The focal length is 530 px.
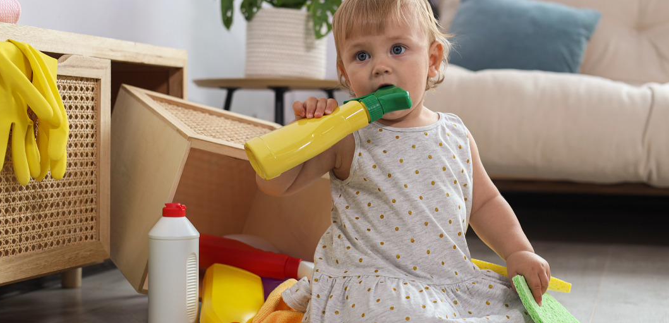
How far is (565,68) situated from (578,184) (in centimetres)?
42

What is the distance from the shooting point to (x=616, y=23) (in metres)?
1.76

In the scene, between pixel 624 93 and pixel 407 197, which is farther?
pixel 624 93

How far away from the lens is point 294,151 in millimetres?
557

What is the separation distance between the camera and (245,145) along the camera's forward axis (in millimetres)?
554

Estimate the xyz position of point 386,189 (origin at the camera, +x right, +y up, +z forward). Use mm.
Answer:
(65, -35, 658)

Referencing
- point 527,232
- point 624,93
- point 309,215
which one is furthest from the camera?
point 527,232

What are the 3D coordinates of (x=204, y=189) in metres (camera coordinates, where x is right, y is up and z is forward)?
(-0.28, -0.06, 1.14)

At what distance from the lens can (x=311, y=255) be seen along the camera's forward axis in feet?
3.15

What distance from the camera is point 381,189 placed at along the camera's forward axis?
66 centimetres

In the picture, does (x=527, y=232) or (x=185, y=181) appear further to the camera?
(x=527, y=232)

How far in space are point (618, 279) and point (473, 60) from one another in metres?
0.84

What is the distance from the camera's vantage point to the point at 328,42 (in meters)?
2.21

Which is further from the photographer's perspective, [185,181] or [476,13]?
[476,13]

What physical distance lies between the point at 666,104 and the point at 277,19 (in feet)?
3.24

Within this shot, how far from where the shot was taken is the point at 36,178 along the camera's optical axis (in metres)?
0.68

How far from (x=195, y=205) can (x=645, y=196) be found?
156 centimetres

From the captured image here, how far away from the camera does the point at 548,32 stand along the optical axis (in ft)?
5.27

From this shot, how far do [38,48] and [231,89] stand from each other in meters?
0.81

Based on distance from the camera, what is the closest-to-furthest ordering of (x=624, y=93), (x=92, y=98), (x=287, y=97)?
(x=92, y=98) < (x=624, y=93) < (x=287, y=97)

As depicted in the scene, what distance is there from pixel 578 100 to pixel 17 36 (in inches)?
43.3

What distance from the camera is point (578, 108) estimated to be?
47.7 inches

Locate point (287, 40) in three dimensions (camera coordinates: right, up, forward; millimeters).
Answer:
(-131, 341, 1503)
